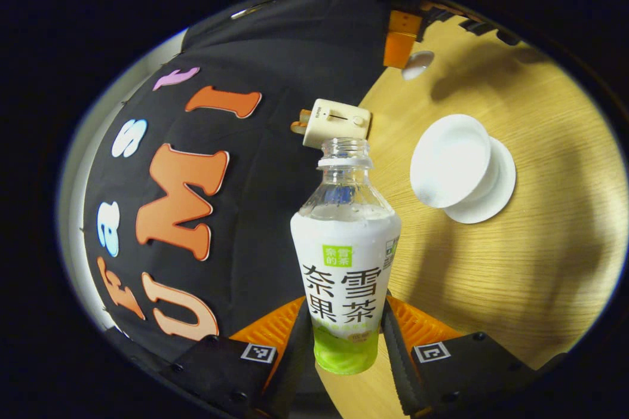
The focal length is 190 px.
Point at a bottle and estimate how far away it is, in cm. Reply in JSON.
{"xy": [344, 222], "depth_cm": 8.5}
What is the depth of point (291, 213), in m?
0.61
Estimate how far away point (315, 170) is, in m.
0.66
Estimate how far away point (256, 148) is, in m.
0.57
